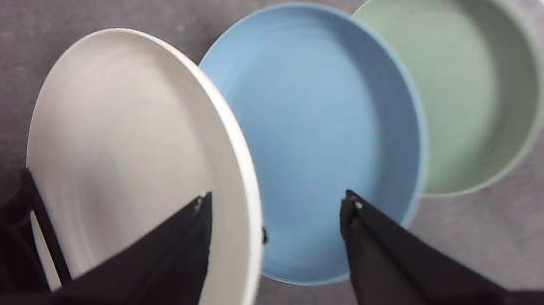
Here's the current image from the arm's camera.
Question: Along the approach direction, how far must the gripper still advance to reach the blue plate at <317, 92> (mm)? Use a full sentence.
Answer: The along-axis distance from the fingertips to the blue plate at <317, 92> works out to 214 mm.

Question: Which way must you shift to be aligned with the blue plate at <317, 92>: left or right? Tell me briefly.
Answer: The blue plate at <317, 92> lies to the gripper's right.

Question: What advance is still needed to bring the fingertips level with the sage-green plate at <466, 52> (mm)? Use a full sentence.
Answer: Only counting the approach direction, the sage-green plate at <466, 52> is forward of the fingertip plane by 298 mm.

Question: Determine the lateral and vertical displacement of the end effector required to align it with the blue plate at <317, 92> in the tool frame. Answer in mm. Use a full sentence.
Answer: It's 30 mm to the right and 33 mm down in the gripper's frame.

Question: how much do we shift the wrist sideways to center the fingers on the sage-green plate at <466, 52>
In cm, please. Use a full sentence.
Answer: The horizontal offset in the image from the tool tip to the sage-green plate at <466, 52> is 17.3 cm to the right.

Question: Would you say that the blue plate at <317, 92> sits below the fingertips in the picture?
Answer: No.

